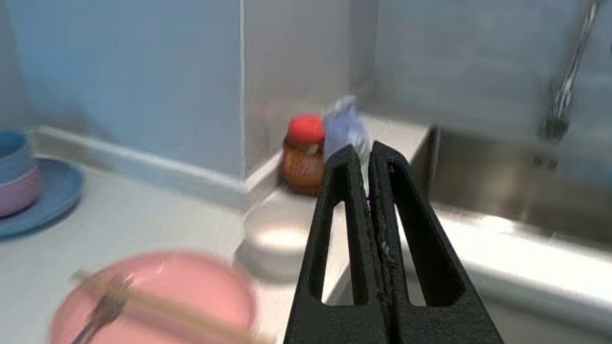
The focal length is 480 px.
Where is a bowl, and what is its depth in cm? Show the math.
Pixel: (279, 220)
Edges: (265, 277), (282, 199)
Size in pixels = sqrt((282 - 265)^2 + (277 - 199)^2) = 80 px
Actual size: about 10.4 cm
Distance = focal length * actual size / size in pixels = 480 * 10.4 / 80 = 62.4 cm
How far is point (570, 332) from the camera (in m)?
0.646
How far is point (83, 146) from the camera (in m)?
0.814
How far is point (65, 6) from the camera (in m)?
0.699
